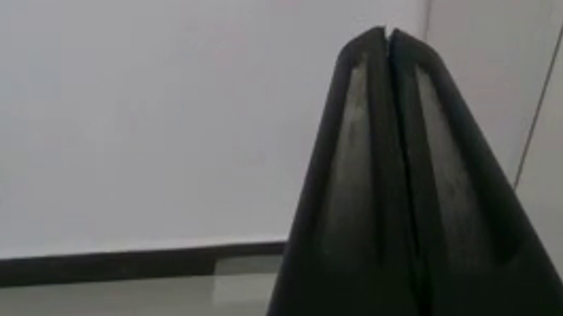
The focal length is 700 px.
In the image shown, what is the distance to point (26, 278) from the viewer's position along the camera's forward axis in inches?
43.94

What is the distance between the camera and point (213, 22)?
766mm

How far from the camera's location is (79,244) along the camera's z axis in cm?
107.4

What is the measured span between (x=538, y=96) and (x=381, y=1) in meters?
0.334

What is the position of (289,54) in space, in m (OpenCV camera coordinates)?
(0.011, -0.122, 0.805)

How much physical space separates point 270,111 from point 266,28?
0.433ft

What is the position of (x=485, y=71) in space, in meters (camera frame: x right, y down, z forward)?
(0.168, -0.072, 0.559)

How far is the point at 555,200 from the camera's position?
542 mm

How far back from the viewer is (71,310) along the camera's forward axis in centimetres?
111.1

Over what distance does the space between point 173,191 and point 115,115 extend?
0.164 meters

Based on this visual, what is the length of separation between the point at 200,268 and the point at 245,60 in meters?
0.427

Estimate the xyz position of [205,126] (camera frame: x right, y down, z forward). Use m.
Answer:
(-0.095, -0.042, 0.891)

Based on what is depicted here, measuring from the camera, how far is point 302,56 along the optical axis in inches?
31.82

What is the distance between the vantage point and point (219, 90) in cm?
84.6

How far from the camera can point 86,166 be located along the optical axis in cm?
94.2

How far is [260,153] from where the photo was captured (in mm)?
939
